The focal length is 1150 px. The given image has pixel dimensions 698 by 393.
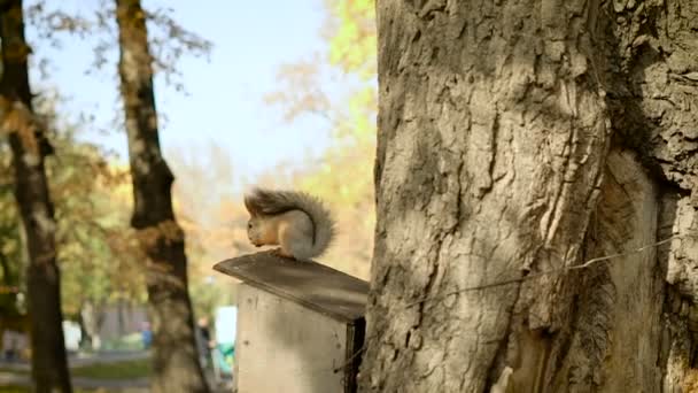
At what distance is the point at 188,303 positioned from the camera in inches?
503

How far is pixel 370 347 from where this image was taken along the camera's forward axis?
3412 mm

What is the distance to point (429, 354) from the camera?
128 inches

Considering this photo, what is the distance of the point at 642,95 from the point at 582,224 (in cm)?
55

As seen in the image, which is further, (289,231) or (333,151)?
(333,151)

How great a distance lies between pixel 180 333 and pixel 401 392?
374 inches

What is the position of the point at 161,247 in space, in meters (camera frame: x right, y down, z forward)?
(-2.04, 0.56, 12.46)

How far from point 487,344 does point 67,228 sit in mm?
14827

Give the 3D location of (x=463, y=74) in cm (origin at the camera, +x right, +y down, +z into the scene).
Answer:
(33, -35, 327)

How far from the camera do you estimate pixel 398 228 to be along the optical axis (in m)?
3.35

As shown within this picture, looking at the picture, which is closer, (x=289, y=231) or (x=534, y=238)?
(x=534, y=238)

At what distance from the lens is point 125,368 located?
3381 centimetres

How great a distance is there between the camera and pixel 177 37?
42.3ft

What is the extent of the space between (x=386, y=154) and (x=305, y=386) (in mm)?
993

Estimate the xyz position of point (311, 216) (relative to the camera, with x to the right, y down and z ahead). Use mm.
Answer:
(-149, 80, 4574)

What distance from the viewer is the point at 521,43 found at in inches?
128

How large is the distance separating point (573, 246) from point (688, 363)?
82 cm

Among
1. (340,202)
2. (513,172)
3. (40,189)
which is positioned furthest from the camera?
(340,202)

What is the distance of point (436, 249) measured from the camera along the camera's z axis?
327 cm

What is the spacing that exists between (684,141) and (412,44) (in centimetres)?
94

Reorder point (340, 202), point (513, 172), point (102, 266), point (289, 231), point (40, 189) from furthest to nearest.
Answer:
1. point (340, 202)
2. point (102, 266)
3. point (40, 189)
4. point (289, 231)
5. point (513, 172)

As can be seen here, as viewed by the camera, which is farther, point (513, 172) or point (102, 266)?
point (102, 266)

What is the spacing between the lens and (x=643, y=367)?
3.68 meters
